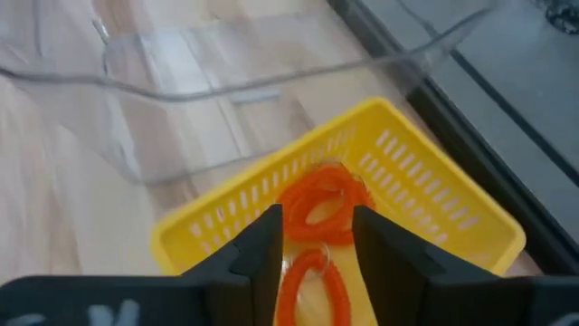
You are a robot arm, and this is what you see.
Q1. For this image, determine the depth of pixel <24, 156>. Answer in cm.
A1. 19.2 centimeters

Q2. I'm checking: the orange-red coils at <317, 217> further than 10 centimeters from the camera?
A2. yes

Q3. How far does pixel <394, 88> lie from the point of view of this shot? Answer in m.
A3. 0.268 meters

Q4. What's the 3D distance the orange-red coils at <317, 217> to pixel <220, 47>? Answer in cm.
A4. 17.6 centimeters

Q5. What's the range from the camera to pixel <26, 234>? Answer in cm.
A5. 17.0 centimeters

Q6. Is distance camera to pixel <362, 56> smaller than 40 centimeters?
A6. yes

